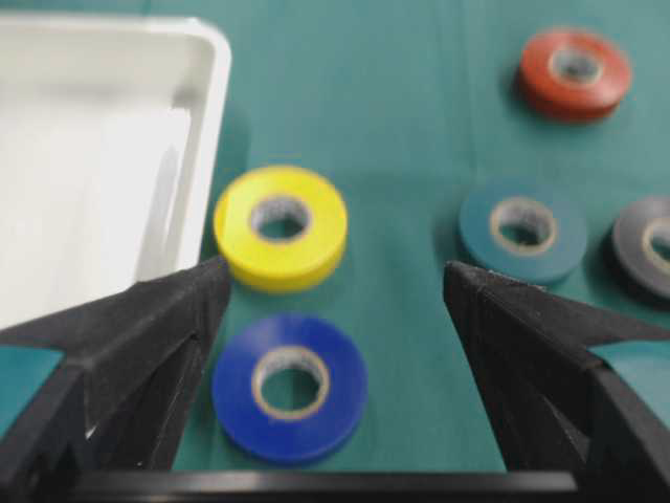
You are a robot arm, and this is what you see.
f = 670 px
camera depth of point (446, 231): 39.5 cm.
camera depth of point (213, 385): 32.0 cm.
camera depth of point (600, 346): 9.1 cm.
